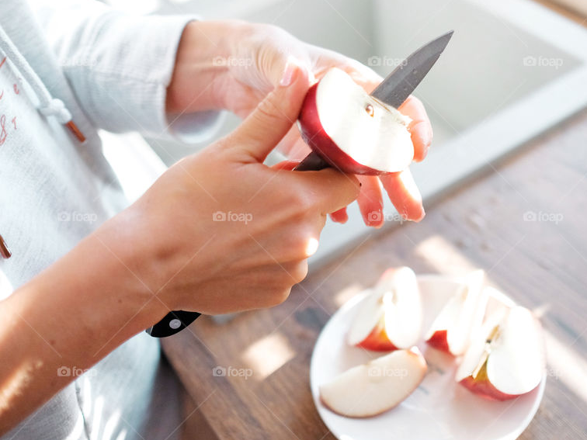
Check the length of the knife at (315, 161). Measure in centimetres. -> I'd put the knife at (315, 161) at 23.0 cm.
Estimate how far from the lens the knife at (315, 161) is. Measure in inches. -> I'd say 16.6 in.
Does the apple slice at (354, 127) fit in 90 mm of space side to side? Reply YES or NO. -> YES
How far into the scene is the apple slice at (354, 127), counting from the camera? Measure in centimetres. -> Looks like 40.9 cm.
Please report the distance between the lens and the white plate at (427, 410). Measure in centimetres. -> I'd estimate 45.3 cm.
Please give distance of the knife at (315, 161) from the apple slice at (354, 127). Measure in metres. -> ~0.029 m
